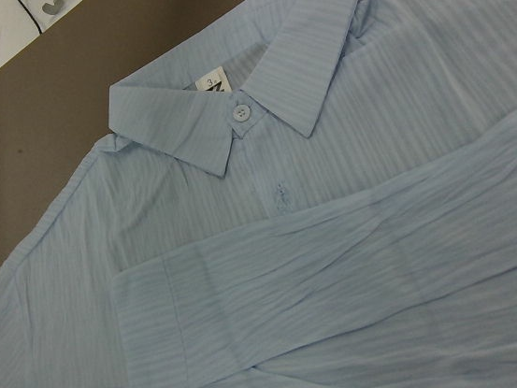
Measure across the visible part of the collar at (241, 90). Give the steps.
Actual size ≈ 17.0 cm
Opposite edges: (152, 148), (349, 21)
Size in the image = √((349 - 152)² + (148 - 21)²) = 234 px
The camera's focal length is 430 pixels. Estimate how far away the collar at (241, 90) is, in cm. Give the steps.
Depth = focal length · actual size / size in the image = 430 · 17.0 / 234 = 31.2 cm
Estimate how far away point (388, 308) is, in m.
0.233
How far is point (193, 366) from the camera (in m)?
0.281
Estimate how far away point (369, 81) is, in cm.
26.8
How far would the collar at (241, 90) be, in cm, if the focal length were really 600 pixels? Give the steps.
Depth = focal length · actual size / size in the image = 600 · 17.0 / 234 = 43.6 cm
